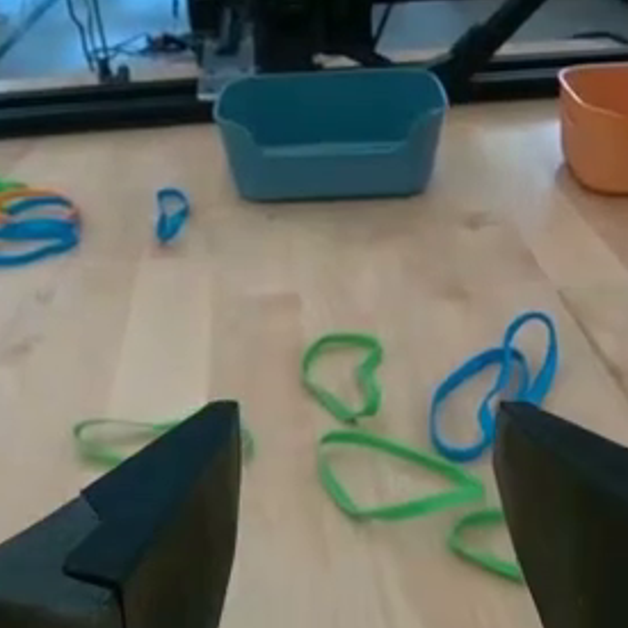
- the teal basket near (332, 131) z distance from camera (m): 0.56
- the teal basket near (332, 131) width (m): 0.14
